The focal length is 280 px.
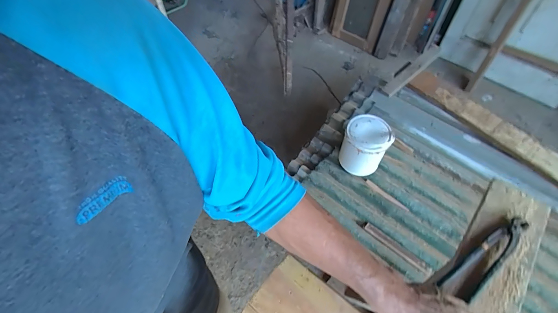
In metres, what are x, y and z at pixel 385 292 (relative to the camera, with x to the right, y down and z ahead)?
(0.131, 0.168, 0.348)

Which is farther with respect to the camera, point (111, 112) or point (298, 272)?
point (298, 272)

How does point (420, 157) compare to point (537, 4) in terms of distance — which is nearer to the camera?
point (420, 157)

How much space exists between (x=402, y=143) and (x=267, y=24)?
1712 mm

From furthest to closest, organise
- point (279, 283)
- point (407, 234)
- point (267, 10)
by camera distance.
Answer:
point (267, 10) > point (407, 234) > point (279, 283)

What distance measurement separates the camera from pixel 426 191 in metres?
1.220

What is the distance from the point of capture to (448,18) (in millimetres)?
2284

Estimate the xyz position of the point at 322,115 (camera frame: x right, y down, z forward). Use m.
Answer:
(0.292, -0.276, 1.907)

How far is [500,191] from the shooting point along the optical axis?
1.878 ft

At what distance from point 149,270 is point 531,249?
631 mm

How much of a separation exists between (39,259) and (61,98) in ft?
0.326

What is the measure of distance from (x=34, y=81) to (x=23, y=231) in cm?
8.4

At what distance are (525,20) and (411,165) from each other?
1.620m

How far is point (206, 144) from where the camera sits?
0.245 metres

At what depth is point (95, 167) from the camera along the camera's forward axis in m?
0.187

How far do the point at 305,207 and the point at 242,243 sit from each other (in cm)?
107.1

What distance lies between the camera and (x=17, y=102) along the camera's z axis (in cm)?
14.3

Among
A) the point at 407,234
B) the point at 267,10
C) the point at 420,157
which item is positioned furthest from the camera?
the point at 267,10

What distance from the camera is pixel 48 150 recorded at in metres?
0.158

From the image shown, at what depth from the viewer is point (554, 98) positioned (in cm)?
192.8

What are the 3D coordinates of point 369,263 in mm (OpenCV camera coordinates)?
(114, 135, 356)

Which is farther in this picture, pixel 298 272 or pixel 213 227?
pixel 213 227

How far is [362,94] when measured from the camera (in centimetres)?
153.0
